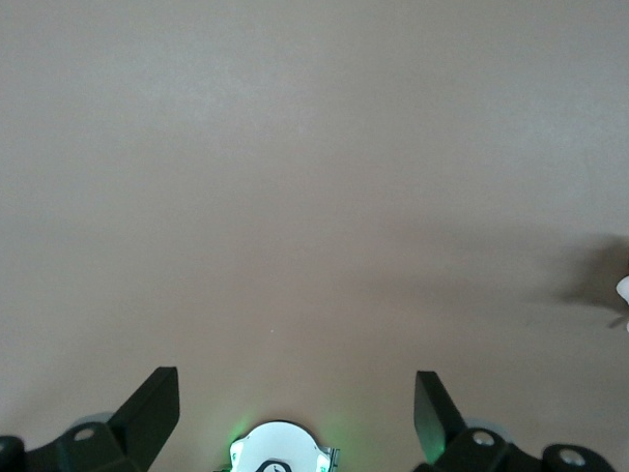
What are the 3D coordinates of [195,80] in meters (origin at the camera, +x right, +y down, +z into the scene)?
(-0.179, -0.234, 0.608)

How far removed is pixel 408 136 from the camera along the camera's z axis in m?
0.601

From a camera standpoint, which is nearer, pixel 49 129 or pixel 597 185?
pixel 597 185

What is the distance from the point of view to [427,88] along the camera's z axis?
58.6cm

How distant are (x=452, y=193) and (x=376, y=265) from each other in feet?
0.532

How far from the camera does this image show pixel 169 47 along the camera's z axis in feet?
1.974

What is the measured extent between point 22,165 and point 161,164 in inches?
9.06

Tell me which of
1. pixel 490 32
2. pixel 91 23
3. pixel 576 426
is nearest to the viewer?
pixel 490 32

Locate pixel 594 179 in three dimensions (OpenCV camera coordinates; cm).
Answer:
(42.3, -8.5, 59.6)

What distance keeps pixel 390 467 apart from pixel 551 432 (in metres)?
0.291

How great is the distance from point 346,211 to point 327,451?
44.3 cm

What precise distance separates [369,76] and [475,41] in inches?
6.13

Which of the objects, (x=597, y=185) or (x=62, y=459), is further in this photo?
(x=597, y=185)

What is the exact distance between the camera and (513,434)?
2.253 ft

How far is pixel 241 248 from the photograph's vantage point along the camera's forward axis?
0.651 meters

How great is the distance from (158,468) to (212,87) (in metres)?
0.696

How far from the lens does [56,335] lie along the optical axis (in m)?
0.708

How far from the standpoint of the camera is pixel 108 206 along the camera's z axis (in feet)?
2.150

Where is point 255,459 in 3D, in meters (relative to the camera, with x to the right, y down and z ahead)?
(-0.104, 0.394, 0.698)

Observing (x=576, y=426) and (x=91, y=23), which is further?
(x=576, y=426)

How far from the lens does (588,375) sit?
0.657 metres

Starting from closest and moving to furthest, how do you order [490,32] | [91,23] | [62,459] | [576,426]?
[62,459], [490,32], [91,23], [576,426]

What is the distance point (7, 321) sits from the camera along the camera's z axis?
0.709 metres
